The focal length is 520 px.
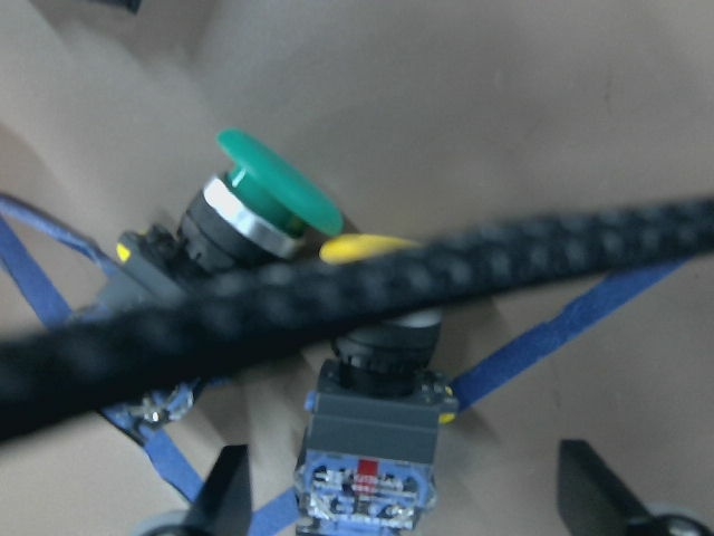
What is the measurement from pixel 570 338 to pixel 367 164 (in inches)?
3.20

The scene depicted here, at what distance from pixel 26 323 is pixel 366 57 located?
0.131m

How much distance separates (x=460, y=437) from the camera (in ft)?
0.534

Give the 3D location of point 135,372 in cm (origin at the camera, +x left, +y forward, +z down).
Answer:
(5.6, 12.8, 2.5)

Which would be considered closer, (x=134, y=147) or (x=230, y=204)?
(x=230, y=204)

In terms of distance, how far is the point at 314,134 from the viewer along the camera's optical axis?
153mm

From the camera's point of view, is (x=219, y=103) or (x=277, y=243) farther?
(x=219, y=103)

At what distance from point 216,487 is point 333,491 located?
0.031 meters

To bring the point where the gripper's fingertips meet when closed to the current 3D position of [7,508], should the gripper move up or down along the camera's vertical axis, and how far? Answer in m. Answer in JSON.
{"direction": "down", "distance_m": 0.019}

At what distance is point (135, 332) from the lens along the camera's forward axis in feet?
0.419

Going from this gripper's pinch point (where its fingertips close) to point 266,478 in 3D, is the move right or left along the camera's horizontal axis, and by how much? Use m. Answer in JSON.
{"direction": "left", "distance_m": 0.042}

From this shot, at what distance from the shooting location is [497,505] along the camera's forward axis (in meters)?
0.165

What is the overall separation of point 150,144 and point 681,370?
17.5 cm

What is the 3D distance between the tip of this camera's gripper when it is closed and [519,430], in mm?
38

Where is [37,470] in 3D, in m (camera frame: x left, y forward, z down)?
(0.103, 0.164, 0.064)

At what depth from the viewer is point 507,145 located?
0.153 metres

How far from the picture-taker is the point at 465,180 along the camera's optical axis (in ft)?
0.505

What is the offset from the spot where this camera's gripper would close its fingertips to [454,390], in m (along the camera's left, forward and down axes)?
(-0.017, 0.001, -0.020)

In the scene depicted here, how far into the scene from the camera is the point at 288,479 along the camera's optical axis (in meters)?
0.165

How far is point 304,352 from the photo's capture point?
0.158 meters

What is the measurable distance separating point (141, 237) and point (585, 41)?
13.5 centimetres

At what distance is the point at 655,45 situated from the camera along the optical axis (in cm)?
14.9

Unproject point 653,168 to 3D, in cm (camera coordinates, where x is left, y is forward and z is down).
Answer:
(-8.7, 15.3, -3.0)

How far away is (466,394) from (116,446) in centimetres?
11.1

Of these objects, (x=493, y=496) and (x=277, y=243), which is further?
(x=493, y=496)
